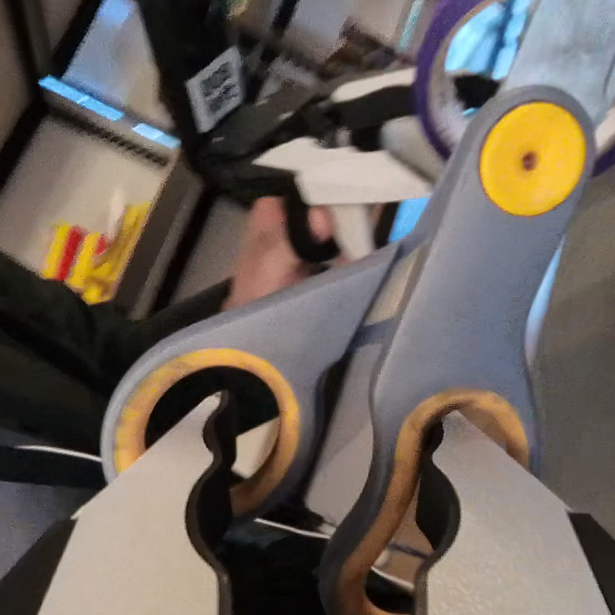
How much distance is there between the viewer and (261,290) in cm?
36.3

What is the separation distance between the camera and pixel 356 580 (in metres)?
0.11

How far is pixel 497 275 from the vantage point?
0.10 meters

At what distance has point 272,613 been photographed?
283 mm

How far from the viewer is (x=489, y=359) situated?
0.340 feet

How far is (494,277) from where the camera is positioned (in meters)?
0.10
